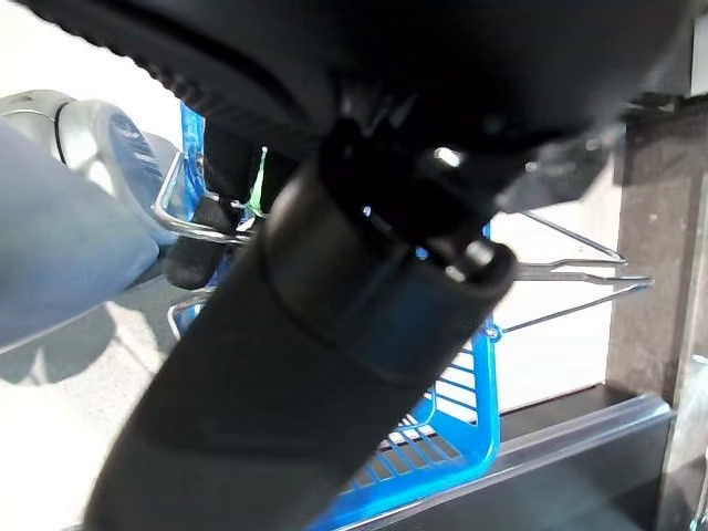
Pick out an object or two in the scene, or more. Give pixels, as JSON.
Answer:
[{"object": "wire handle", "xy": [194, 227]}]

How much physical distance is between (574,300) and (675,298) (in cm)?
16.9

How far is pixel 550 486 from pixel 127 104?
0.870m

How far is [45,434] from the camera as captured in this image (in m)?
0.453

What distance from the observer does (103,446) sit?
47.6 cm

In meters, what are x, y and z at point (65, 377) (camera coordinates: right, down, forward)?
(-0.387, 0.128, 0.451)

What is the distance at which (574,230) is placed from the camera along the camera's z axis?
70.1 cm

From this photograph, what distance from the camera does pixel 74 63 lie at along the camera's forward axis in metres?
0.412

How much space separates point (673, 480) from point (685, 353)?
0.289 m

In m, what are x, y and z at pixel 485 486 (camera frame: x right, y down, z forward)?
(0.209, 0.323, 0.532)

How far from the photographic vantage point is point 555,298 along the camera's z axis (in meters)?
0.711

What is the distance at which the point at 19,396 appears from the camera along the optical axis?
43.8cm

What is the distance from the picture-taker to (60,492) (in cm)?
46.7

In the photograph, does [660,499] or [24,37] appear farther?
[660,499]

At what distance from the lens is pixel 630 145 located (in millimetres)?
699

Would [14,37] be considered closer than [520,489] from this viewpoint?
Yes

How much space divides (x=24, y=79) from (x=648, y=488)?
1.235m
